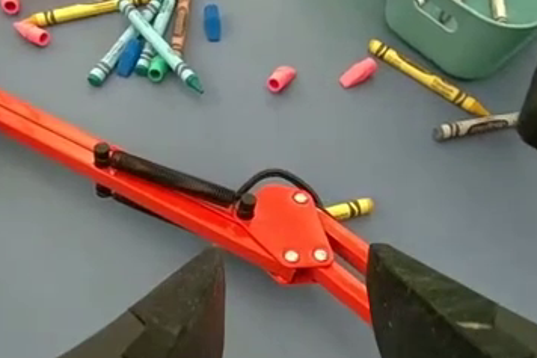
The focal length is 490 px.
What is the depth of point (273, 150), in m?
0.30
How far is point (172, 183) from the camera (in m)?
0.24
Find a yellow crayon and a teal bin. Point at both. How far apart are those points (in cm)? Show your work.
Yellow crayon: pixel (462, 100), depth ≈ 31.5 cm
Teal bin: pixel (468, 43), depth ≈ 29.8 cm
Gap in the image plane ≈ 3.2 cm
Depth gap = 31.5 − 29.8 = 1.7 cm
Distance = √(gap in the image plane² + depth gap²) = √(3.2² + 1.7²) = 3.6 cm
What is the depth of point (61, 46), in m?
0.33
